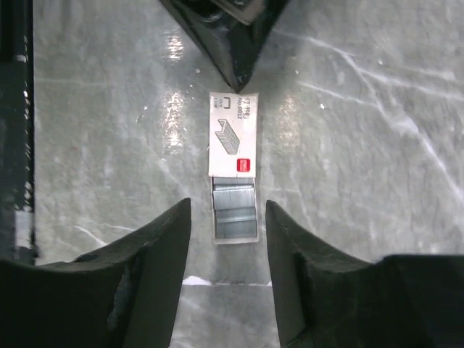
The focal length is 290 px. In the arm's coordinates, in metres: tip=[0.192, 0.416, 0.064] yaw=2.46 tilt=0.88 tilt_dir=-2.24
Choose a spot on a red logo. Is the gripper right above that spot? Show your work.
Red logo: pixel (242, 162)
Spot straight below the gripper: (231, 199)
Error right in the picture ≈ 0.008 m
Error up in the picture ≈ 0.025 m
Picture right, in the arm's axes = (cos(yaw), sin(yaw)) = (cos(2.46), sin(2.46)) = (-0.777, 0.630)
Picture up, in the arm's axes = (-sin(yaw), cos(yaw)) = (-0.630, -0.777)
Move = error right × picture right + error up × picture up = 0.008 × (-0.777, 0.630) + 0.025 × (-0.630, -0.777) = (-0.022, -0.014) m
Goal = tip + move = (0.192, 0.416) + (-0.022, -0.014) = (0.170, 0.402) m
Distance to move = √((-0.022)² + (-0.014)²) = 0.026 m
Lined up (within 0.02 m)? 0.026 ≥ 0.02, so no
